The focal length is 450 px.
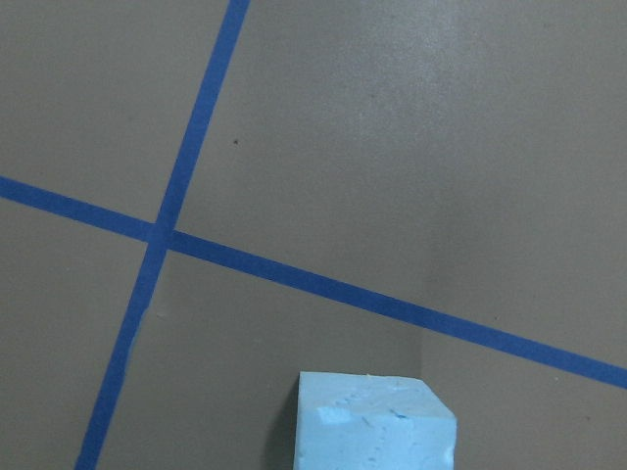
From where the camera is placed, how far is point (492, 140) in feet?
0.764

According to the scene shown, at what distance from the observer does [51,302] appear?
0.223 metres

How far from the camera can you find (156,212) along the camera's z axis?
22.6 cm

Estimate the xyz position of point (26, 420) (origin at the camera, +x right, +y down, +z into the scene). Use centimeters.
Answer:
(-14.2, 9.3, 22.2)

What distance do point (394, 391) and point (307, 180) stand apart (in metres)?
0.109

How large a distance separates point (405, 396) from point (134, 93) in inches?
7.64

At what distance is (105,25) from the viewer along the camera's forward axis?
22.7 cm

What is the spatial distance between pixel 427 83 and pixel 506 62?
43 millimetres

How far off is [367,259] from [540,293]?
91mm

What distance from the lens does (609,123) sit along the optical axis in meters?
0.235

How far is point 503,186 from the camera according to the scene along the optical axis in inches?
9.16

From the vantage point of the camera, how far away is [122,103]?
22.7 cm

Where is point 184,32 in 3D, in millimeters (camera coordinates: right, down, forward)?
(-65, -102, 228)

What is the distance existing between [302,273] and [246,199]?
0.047 meters

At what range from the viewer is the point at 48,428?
0.222m

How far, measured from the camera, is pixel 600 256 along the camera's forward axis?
0.234 m

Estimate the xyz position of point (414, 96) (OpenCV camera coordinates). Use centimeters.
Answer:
(5.2, -7.0, 23.2)

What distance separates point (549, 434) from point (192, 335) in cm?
18.9
